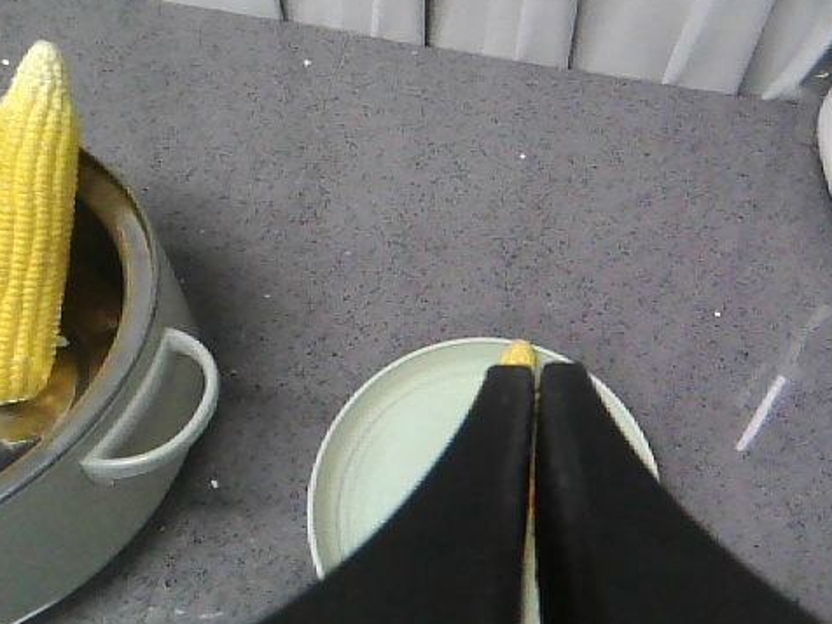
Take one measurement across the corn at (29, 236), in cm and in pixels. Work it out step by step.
True size ≈ 16.9 cm
Edge pixels: (29, 49), (29, 397)
Apparent size = 397 − 49 = 348 px
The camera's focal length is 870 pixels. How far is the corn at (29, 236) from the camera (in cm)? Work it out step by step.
Distance from the camera = focal length × true size / apparent size = 870 × 16.9 / 348 = 42.2 cm
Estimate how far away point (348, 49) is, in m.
0.750
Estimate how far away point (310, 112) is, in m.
0.694
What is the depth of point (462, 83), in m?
0.745
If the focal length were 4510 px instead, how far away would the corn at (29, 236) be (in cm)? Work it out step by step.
Distance from the camera = focal length × true size / apparent size = 4510 × 16.9 / 348 = 219.0 cm
